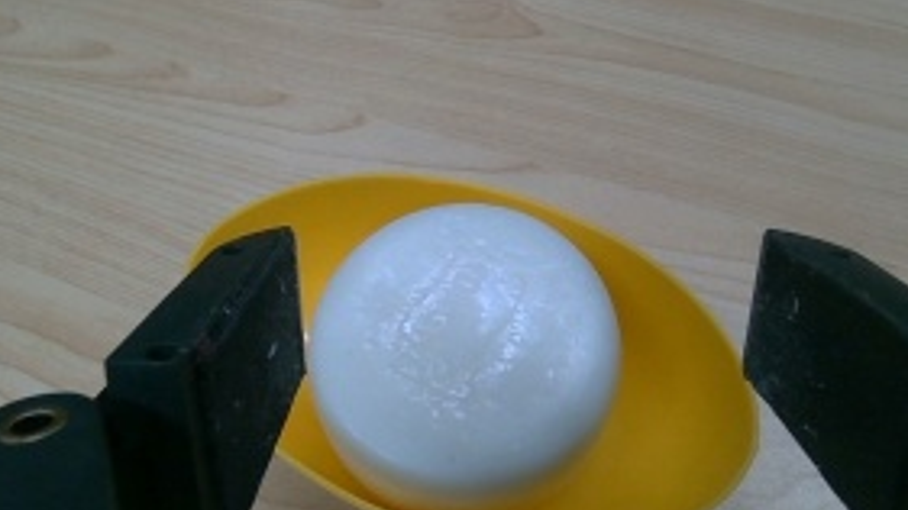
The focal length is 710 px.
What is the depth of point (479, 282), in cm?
14.6
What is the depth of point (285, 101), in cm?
26.2
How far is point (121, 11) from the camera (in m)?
0.30
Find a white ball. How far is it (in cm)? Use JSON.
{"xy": [470, 350], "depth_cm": 13.8}
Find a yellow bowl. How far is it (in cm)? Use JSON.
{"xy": [686, 411], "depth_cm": 14.6}
